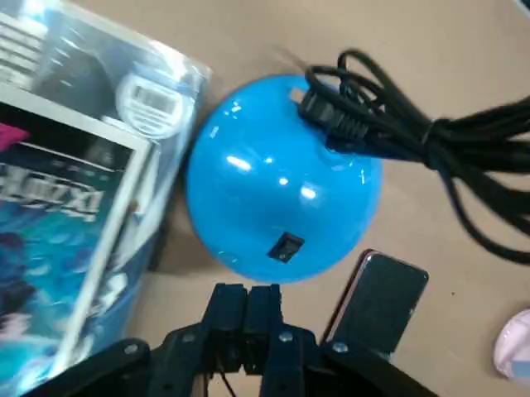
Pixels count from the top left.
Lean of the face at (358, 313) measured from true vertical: 90 deg
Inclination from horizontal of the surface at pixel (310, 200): 9 deg
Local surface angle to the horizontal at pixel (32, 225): 14 deg
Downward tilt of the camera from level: 67 deg
